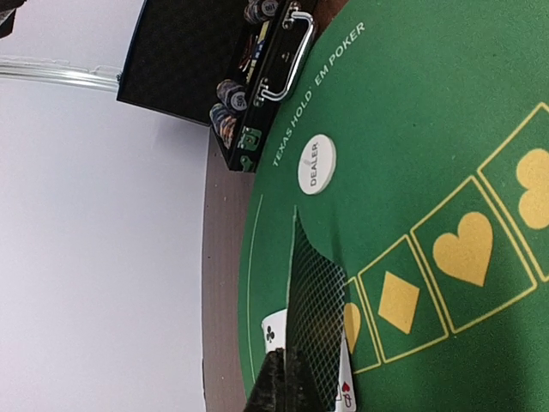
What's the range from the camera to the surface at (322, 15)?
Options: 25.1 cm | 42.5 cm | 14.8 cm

25.1 cm

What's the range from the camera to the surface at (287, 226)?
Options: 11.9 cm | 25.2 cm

25.2 cm

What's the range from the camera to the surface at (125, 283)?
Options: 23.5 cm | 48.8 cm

48.8 cm

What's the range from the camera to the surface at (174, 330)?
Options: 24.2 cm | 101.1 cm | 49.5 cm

49.5 cm

